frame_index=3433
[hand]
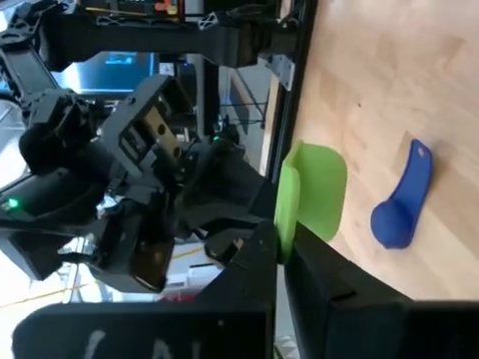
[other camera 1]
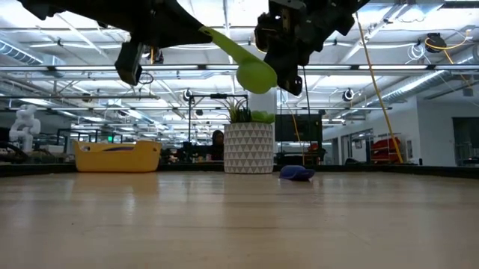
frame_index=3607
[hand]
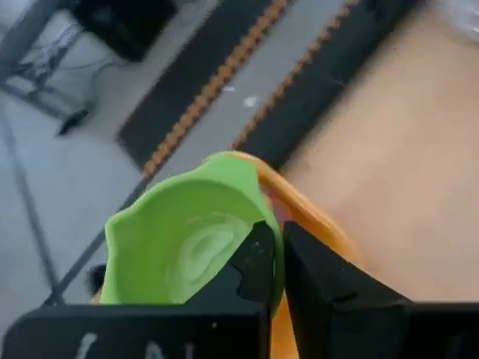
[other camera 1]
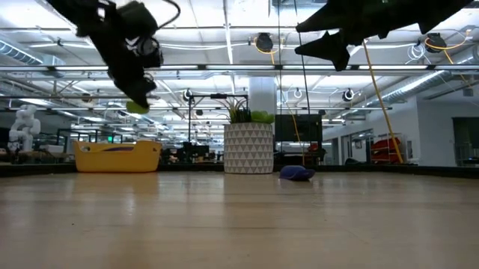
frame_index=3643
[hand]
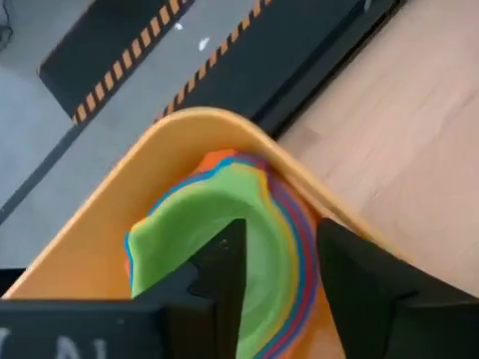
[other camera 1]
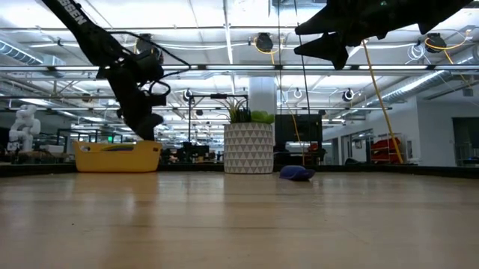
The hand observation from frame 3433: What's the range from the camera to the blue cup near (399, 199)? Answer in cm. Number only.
32.7

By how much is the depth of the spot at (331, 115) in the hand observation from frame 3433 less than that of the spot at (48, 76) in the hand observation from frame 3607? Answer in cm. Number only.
177.4

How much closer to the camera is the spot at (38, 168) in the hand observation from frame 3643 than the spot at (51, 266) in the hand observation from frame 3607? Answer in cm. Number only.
41.1

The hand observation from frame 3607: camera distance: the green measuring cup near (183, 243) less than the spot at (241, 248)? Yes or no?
No

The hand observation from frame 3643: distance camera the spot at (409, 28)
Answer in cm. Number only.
17.9

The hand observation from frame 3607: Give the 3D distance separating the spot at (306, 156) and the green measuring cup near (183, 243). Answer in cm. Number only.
18.9

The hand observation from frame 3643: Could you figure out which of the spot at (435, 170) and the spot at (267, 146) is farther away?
spot at (435, 170)

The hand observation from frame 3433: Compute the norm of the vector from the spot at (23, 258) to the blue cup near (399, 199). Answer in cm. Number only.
33.0

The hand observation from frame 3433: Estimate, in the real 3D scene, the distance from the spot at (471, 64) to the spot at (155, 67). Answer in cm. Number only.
97.7

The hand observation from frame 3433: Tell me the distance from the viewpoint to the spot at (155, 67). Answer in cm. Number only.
106.2

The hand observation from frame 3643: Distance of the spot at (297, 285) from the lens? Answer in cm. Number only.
10.7

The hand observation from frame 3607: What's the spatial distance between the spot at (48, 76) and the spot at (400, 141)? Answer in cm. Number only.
254.7

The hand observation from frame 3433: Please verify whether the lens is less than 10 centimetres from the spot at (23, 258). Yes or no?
No

